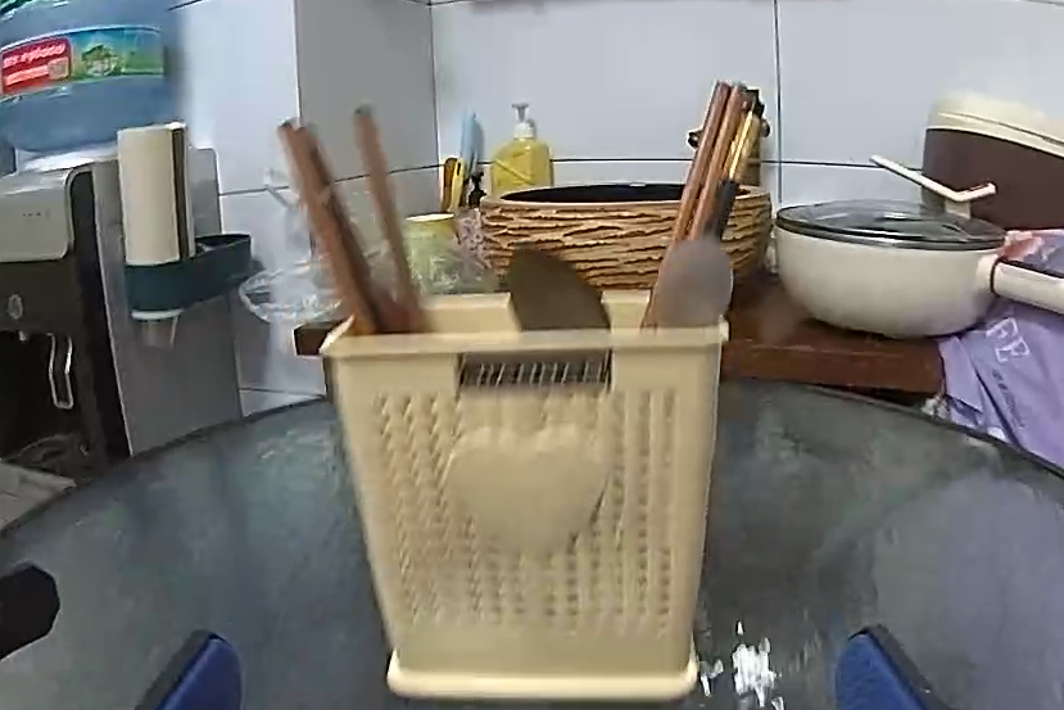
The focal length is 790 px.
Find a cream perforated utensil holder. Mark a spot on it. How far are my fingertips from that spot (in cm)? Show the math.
Where the fingertips would meet: at (539, 628), depth ~ 12.9 cm
Cream perforated utensil holder: at (532, 471), depth ~ 28.4 cm
Ahead = object depth - fingertip depth = 28.4 - 12.9 = 15.5 cm
Right of the fingertips ~ -0.2 cm
Down from the fingertips ~ -1.5 cm
Distance = sqrt(ahead**2 + right**2 + down**2) = sqrt(15.5**2 + (-0.2)**2 + (-1.5)**2) = 15.6 cm
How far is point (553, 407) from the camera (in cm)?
27.5
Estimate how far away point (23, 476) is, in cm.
99.5
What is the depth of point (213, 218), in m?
1.060
